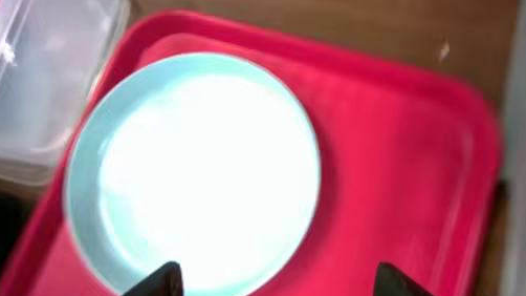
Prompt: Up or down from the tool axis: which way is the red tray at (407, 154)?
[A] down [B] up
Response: [A]

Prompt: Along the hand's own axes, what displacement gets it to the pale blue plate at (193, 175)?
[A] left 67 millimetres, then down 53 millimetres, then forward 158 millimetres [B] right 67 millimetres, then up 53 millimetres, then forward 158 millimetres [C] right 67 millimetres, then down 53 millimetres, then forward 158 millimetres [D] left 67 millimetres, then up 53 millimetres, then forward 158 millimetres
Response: [A]

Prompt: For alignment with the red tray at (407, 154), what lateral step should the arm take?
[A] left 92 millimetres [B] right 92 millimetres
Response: [B]

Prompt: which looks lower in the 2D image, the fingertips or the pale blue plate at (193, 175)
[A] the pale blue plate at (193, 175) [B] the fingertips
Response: [B]

